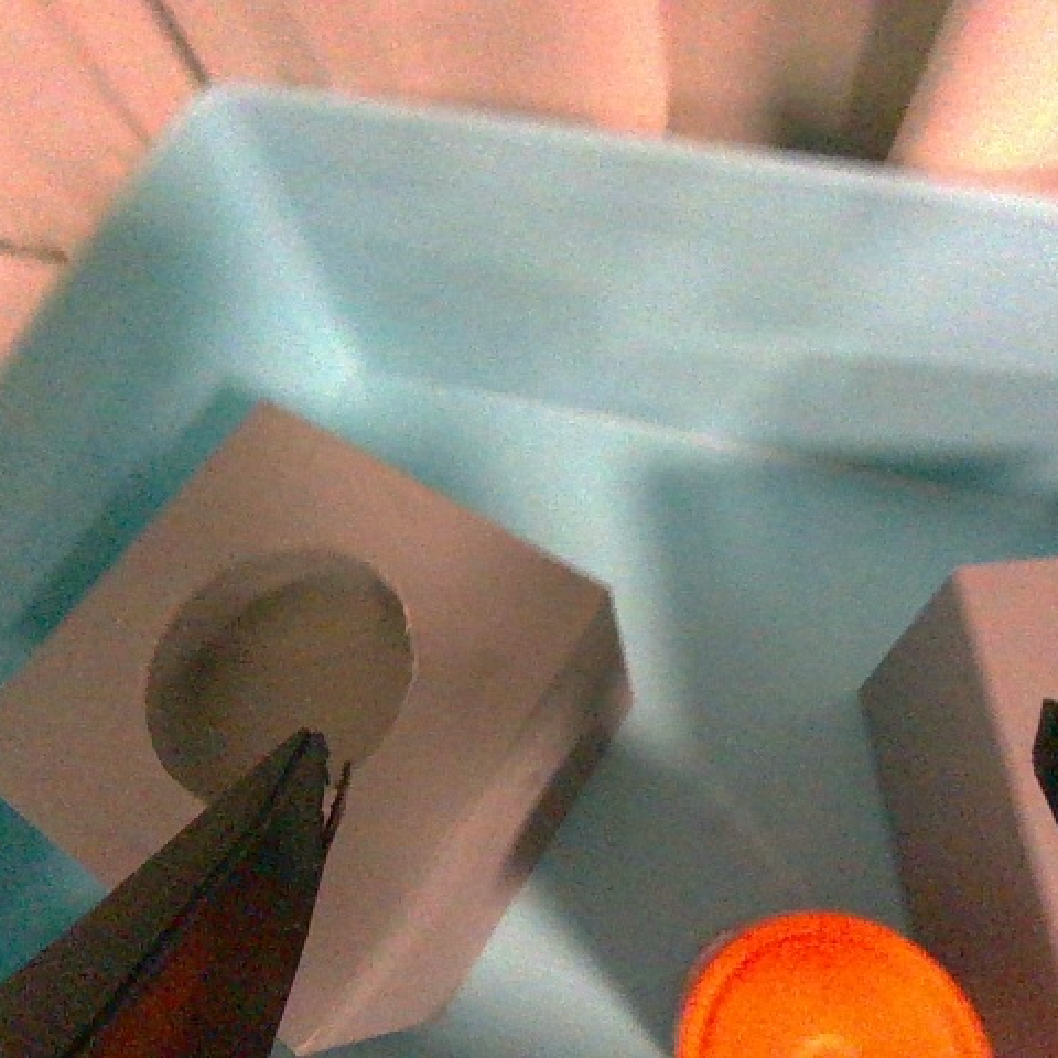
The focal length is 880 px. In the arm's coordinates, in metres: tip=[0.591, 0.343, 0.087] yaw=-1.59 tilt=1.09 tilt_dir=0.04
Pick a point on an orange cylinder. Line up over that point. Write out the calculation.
Orange cylinder: pixel (832, 997)
Where the gripper would land: (659, 931)
Gap right in the picture: about 0.028 m
Gap up in the picture: about -0.021 m
Picture right, in the arm's axes = (cos(yaw), sin(yaw)) = (cos(-1.59), sin(-1.59)) = (-0.019, -1.000)
Picture up, in the arm's axes = (-sin(yaw), cos(yaw)) = (1.000, -0.019)
Move = gap right * picture right + gap up * picture up = 0.028 * (-0.019, -1.000) + (-0.021) * (1.000, -0.019) = (-0.022, -0.028) m
Goal = tip + move = (0.591, 0.343) + (-0.022, -0.028) = (0.569, 0.315) m
Length of the move = sqrt((-0.022)^2 + (-0.028)^2) = 0.036 m
Already lined up (within 0.02 m)? 0.036 >= 0.02, so no
